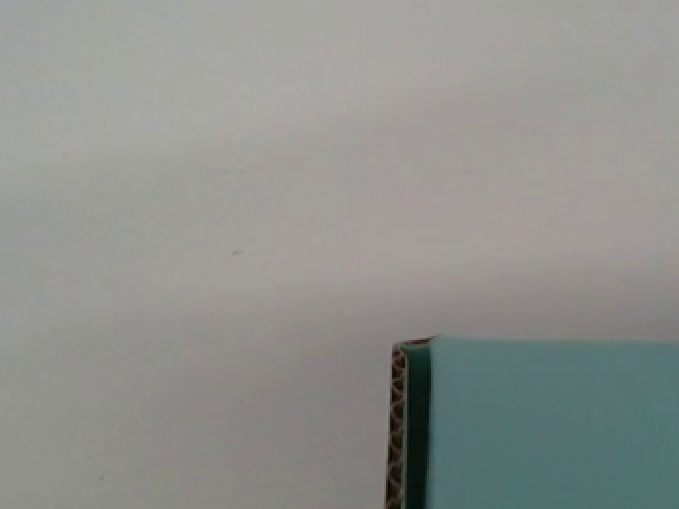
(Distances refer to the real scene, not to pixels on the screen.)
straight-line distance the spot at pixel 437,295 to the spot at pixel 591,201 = 6.1 cm
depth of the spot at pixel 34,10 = 31.4 cm
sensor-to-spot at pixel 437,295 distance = 22.6 cm
